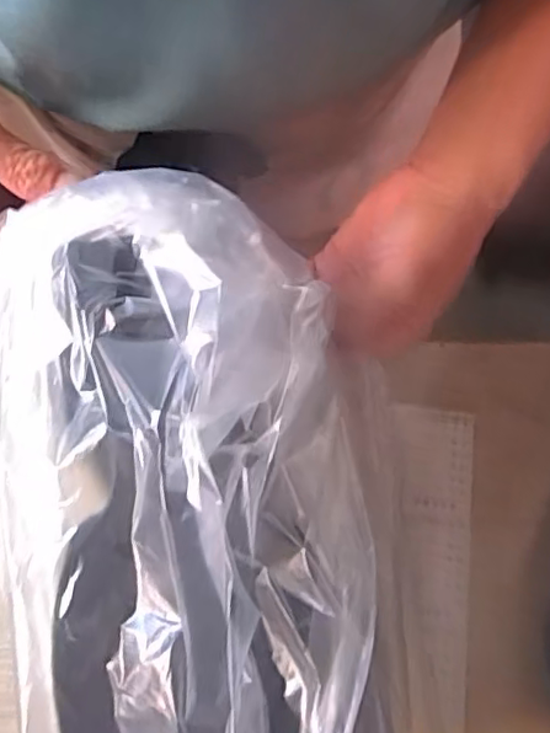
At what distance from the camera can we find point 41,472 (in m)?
0.272

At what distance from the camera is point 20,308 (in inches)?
11.29

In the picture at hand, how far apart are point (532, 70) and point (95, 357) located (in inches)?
9.47

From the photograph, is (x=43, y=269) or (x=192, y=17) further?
(x=43, y=269)

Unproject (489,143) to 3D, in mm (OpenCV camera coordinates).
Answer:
(102, -108, 349)

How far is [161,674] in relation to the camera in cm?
23.8

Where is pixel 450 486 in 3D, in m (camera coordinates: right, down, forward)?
(0.119, 0.082, 0.503)

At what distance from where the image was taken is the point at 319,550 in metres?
0.261

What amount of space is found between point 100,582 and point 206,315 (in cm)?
10.0

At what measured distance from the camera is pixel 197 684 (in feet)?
0.767

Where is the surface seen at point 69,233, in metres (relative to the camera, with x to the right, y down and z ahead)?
(-0.085, -0.055, 0.284)

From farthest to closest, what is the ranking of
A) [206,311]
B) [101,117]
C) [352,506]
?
[101,117]
[352,506]
[206,311]

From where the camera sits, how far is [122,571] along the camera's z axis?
0.249 metres

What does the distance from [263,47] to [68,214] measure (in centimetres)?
10.4

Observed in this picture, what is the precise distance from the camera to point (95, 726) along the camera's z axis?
9.41 inches

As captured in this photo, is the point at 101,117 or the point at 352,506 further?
the point at 101,117

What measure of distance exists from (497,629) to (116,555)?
0.327 meters

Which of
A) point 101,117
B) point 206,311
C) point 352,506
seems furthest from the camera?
point 101,117

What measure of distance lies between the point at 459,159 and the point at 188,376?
0.198 metres

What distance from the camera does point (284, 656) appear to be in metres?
0.242

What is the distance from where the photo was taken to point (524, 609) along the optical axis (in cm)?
48.9

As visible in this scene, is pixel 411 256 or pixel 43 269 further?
pixel 411 256

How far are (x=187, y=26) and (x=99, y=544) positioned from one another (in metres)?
0.189
